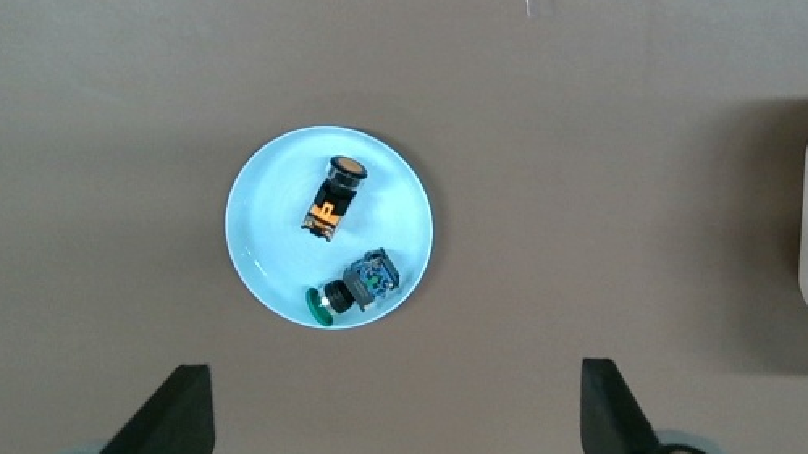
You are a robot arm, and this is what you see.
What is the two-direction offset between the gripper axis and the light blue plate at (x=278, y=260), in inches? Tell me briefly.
You'd move 5.5 in left and 3.4 in down.

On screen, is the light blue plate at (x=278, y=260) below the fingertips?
No.

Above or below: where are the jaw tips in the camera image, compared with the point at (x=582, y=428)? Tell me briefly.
In the camera image, the jaw tips are above the point at (x=582, y=428).

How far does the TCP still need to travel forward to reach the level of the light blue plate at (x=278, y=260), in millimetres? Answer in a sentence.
The axial distance from the jaws to the light blue plate at (x=278, y=260) is 406 mm.

